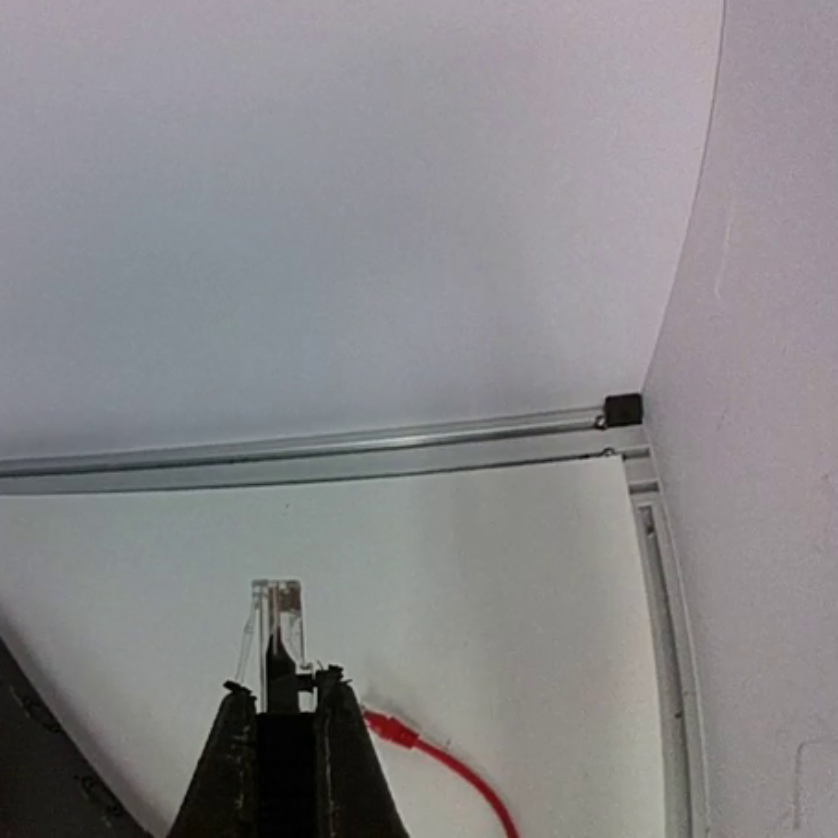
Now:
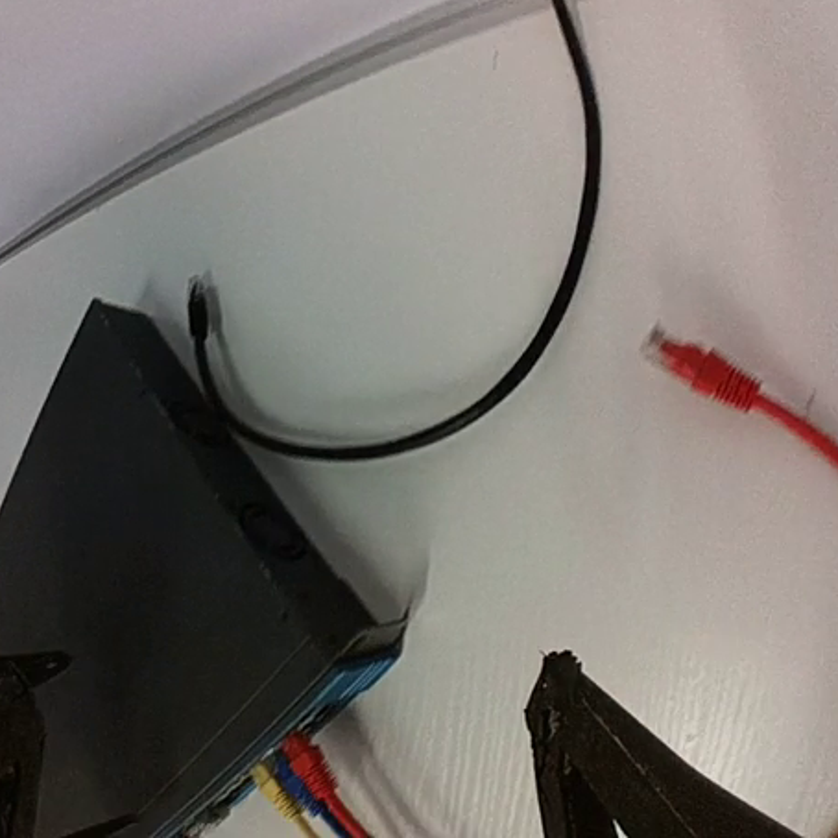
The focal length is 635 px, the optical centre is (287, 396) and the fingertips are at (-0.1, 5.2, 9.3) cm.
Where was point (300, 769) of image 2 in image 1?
out of view
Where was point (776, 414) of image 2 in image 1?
[427, 750]
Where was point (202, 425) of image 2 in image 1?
[42, 715]
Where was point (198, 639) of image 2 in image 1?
out of view
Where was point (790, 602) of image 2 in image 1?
out of view
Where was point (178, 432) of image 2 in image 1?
[31, 720]
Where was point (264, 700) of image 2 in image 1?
out of view
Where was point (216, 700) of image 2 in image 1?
out of view
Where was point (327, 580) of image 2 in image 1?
[138, 830]
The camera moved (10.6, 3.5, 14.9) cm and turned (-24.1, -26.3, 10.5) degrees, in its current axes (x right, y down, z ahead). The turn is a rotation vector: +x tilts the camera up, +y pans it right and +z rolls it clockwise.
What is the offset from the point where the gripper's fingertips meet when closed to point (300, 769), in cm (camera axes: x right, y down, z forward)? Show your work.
Same point in image 1: out of view, so can't triangulate
Depth by eye ≈ 24.6 cm
Right of the camera ≈ 0.5 cm
Down from the camera ≈ 16.4 cm
Offset = (right, down, depth) − fingertips = (0.5, 16.4, 24.6) − (-0.1, 5.2, 9.3) = (0.6, 11.2, 15.3) cm
Between the fingers? no
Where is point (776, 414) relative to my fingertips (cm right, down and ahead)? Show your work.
Same point in image 1: (427, 750)
Lens distortion: too large to triangulate
Depth by eye ≈ 16.8 cm
Right of the camera ≈ 16.2 cm
Down from the camera ≈ 0.6 cm
Offset = (right, down, depth) − fingertips = (16.2, 0.6, 16.8) − (-0.1, 5.2, 9.3) = (16.3, -4.6, 7.5) cm
Between the fingers? no
